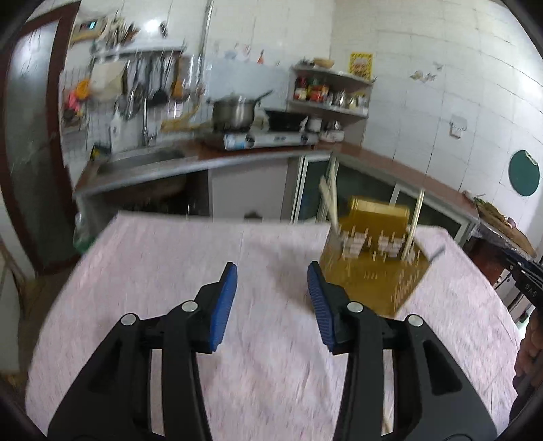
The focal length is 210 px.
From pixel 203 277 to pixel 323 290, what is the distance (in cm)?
29.1

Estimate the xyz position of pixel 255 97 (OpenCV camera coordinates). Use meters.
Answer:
(-0.123, -0.945, 1.475)

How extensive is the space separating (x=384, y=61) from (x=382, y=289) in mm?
2006

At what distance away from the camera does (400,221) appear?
0.942ft

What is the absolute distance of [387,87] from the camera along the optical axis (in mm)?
1381

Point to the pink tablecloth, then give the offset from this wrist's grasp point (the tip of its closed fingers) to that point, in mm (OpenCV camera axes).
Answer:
(203,258), offset (-128, 44, 249)

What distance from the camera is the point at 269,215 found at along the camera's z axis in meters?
1.435

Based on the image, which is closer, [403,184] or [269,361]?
[269,361]

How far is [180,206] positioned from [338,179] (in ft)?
3.741

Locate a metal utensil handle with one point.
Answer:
[435, 254]

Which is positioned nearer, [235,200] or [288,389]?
[288,389]

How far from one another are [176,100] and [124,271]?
1186 mm

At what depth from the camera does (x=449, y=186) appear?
121.6 cm

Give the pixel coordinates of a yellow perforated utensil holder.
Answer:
(373,268)

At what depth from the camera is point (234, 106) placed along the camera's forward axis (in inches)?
39.99

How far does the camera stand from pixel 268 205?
1.365m

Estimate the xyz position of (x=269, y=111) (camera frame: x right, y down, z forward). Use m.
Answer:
(-0.008, -0.713, 1.296)

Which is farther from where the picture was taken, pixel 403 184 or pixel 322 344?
pixel 403 184

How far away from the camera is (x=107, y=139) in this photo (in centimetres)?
92.2

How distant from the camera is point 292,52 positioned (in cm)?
143.2
